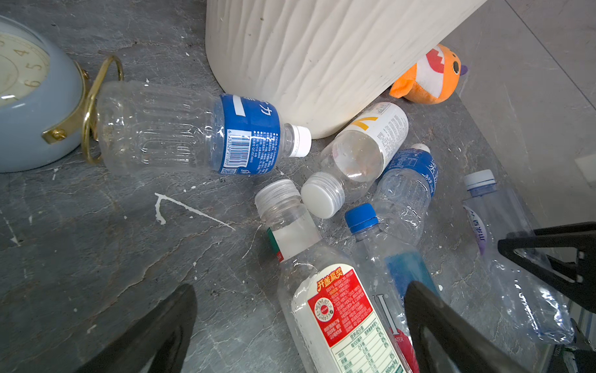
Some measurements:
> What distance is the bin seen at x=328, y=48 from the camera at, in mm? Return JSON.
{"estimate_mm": 161}
